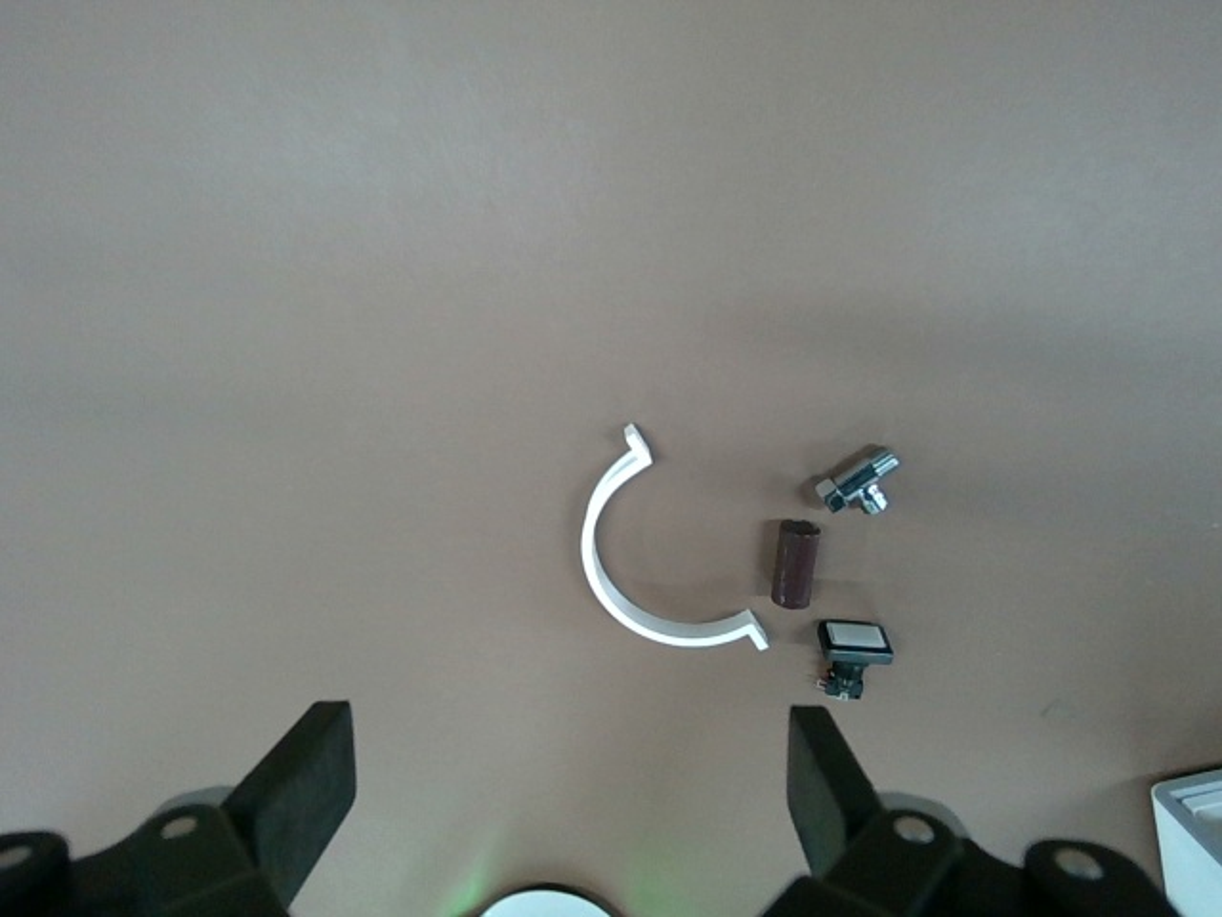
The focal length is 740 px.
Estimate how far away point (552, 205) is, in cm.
49.7
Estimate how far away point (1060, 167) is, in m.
0.47
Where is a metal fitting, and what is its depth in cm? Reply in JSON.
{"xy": [860, 480], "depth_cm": 52.5}
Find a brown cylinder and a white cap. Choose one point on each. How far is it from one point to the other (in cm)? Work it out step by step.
Brown cylinder: pixel (793, 560), depth: about 54.3 cm
White cap: pixel (850, 646), depth: about 55.3 cm
Difference across the image: about 8.0 cm
Depth difference = 55.3 - 54.3 = 1.0 cm
Straight-line distance = sqrt(difference across the image^2 + depth difference^2) = sqrt(8.0^2 + 1.0^2) = 8.1 cm
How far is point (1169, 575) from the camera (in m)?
0.55
